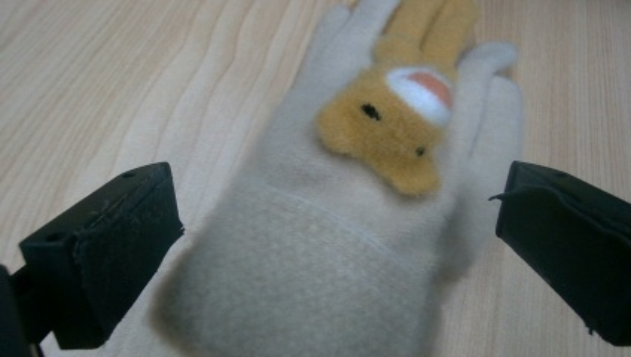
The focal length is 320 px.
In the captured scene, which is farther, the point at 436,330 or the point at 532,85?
the point at 532,85

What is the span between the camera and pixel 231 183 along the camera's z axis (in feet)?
0.450

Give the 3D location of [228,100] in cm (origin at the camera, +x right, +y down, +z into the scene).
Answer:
(-4.2, -3.7, 15.4)

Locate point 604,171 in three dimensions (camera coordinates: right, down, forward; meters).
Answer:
(0.141, -0.003, 0.156)

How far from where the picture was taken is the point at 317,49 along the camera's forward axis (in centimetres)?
16.9

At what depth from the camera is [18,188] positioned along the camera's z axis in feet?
0.423

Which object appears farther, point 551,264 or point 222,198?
point 222,198

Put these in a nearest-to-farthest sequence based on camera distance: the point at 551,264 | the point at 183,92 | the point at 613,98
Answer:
the point at 551,264 < the point at 183,92 < the point at 613,98

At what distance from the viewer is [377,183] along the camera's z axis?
94 mm

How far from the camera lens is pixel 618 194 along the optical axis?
5.98 inches

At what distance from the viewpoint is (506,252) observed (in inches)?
5.33

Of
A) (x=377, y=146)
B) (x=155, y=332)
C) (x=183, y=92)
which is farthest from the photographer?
(x=183, y=92)

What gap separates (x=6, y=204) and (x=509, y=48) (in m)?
0.246

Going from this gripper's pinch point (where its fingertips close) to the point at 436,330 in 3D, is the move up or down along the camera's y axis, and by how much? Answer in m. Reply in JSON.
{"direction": "down", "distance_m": 0.055}

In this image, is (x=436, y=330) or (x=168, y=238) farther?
(x=436, y=330)

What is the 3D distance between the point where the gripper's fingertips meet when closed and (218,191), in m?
0.056

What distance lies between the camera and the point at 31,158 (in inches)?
5.30

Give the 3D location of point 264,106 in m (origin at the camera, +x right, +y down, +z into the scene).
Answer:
(-0.025, -0.035, 0.154)

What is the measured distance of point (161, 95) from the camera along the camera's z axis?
0.152 m

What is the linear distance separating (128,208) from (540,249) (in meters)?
0.092

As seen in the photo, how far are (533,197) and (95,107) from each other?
0.563 feet

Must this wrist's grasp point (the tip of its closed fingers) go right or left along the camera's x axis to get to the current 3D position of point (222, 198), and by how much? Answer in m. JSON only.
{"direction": "left", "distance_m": 0.049}

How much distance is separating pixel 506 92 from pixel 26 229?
0.215 metres

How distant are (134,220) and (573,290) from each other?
0.094 metres

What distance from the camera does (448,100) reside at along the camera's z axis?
0.295 ft

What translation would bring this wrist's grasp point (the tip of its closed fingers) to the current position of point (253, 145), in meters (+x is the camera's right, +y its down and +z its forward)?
(-0.038, -0.017, 0.034)

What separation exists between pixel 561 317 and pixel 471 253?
4.1 centimetres
